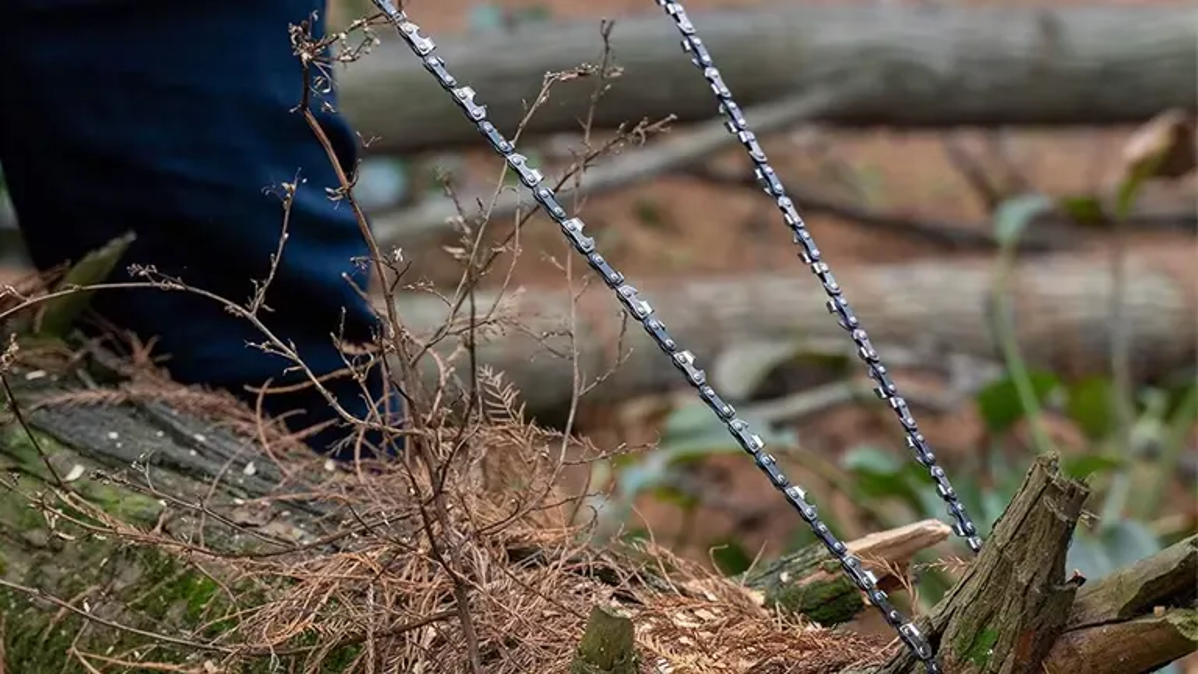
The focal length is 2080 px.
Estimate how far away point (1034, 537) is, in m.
0.672
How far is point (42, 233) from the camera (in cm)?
101.2
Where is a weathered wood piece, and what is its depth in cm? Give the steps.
Location: (827, 579)
Endpoints: (763, 601), (950, 531)
Size in pixels = sqrt((950 - 763)^2 + (601 - 531)^2) = 200 px
Actual size: about 8.0 cm
Depth = focal length * actual size / size in pixels = 2080 * 8.0 / 200 = 83.2 cm
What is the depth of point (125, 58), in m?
0.951
